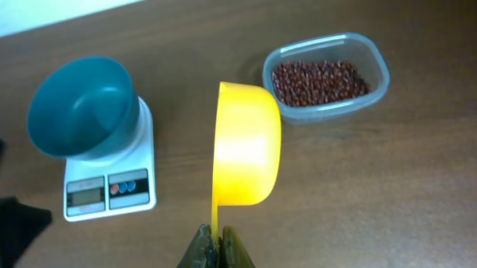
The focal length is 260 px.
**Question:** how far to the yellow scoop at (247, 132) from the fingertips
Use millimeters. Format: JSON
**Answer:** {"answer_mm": 41}

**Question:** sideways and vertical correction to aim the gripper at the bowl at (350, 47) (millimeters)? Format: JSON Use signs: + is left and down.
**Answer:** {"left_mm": -192, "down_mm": -42}

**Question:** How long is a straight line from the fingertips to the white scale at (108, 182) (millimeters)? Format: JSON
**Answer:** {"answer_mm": 364}

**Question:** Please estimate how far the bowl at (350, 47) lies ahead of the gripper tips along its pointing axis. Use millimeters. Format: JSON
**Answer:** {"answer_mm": 336}

